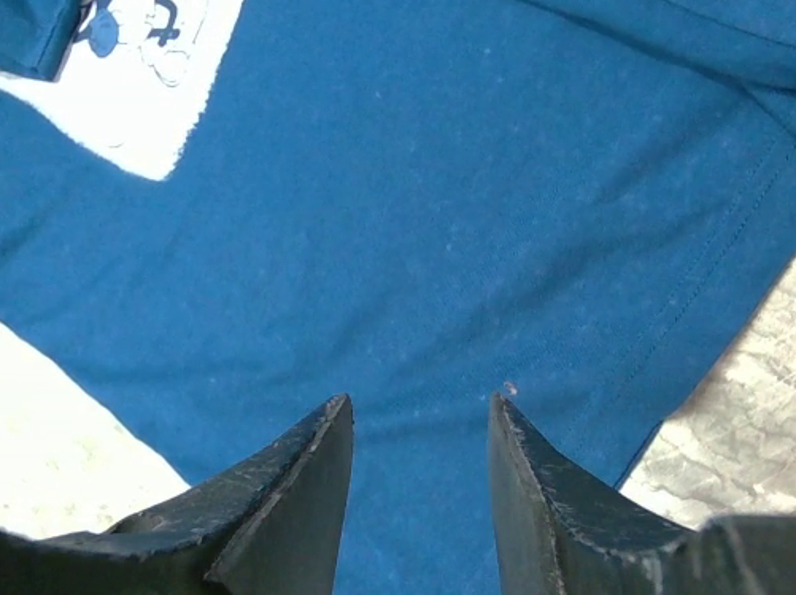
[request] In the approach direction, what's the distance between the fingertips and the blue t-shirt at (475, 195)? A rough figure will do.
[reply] 12 cm
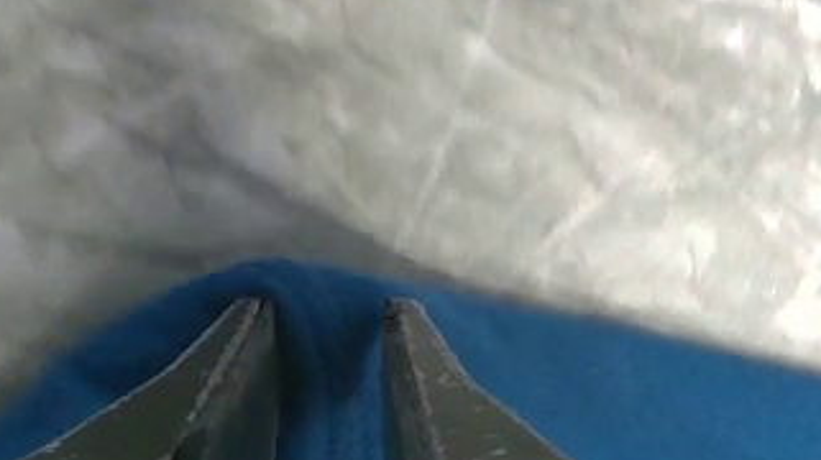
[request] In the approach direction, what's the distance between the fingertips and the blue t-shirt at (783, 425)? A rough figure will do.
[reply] 3 cm
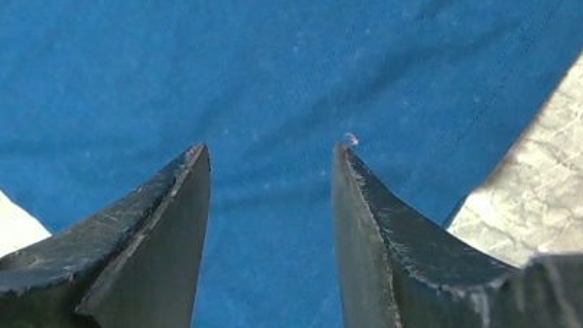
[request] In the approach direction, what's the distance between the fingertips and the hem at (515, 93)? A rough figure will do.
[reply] 8 cm
